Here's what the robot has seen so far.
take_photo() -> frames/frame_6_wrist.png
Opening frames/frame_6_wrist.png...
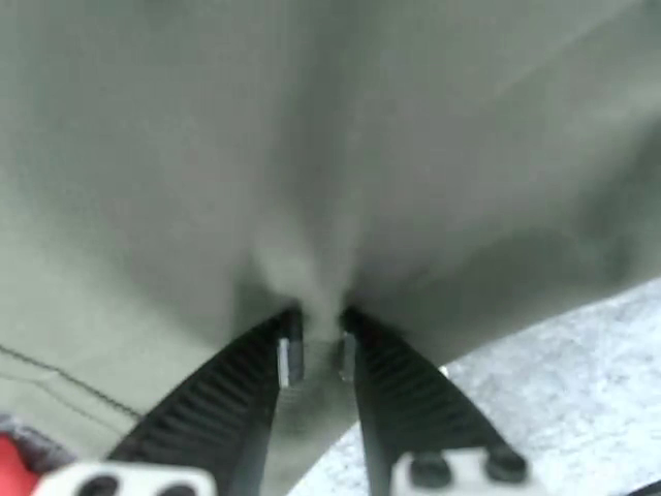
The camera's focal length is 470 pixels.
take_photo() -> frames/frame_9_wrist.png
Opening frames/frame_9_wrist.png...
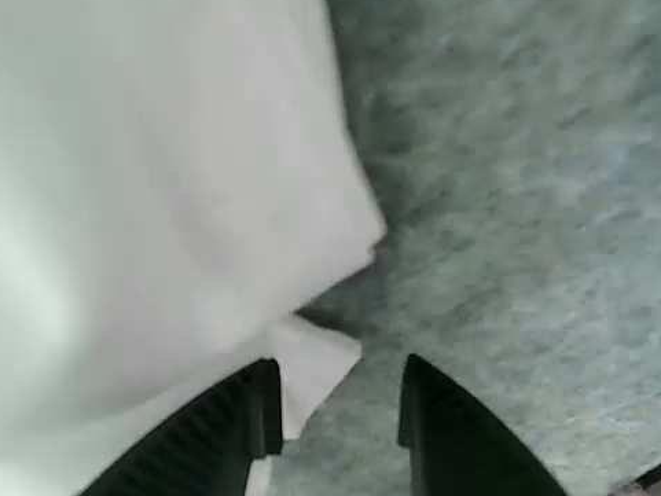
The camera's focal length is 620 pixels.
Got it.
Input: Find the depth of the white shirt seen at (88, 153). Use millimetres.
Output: 97 mm.
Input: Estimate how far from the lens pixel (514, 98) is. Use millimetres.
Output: 105 mm.
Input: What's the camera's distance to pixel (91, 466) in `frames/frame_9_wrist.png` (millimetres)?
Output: 145 mm.
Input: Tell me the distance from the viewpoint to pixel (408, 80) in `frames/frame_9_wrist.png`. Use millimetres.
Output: 100 mm.
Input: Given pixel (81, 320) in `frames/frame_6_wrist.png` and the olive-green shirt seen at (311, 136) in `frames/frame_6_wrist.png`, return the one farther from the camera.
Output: Pixel (81, 320) in `frames/frame_6_wrist.png`.
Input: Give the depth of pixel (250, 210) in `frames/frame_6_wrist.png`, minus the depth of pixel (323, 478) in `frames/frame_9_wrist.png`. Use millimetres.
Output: -83 mm.
